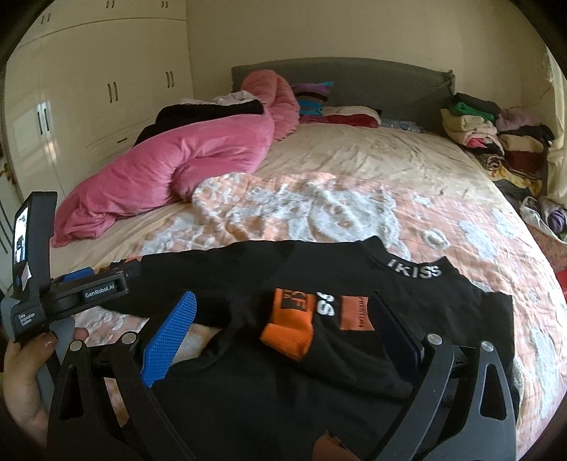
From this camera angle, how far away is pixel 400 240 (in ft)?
1.13

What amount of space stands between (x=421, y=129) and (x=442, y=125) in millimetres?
248

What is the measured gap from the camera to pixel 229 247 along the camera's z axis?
330mm

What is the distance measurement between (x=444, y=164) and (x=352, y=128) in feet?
2.29

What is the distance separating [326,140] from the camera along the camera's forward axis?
0.99 meters

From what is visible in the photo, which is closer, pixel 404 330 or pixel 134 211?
pixel 404 330

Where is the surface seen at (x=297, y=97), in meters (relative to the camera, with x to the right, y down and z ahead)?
(0.120, -1.067, 1.472)

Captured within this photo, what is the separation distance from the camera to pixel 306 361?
0.18m

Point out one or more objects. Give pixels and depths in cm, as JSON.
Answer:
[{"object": "black sweatshirt", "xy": [407, 308], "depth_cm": 22.6}]

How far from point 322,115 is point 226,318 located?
5.373ft

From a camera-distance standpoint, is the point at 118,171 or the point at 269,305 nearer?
the point at 269,305

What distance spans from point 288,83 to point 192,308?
198.8cm

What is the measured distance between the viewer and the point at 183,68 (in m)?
1.91

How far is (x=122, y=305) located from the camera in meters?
0.25

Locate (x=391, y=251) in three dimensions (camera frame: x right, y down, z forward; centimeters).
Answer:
(17.9, 3.1, 32.4)

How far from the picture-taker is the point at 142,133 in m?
0.61

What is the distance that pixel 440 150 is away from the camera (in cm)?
87.9

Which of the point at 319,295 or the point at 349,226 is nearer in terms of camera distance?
the point at 319,295
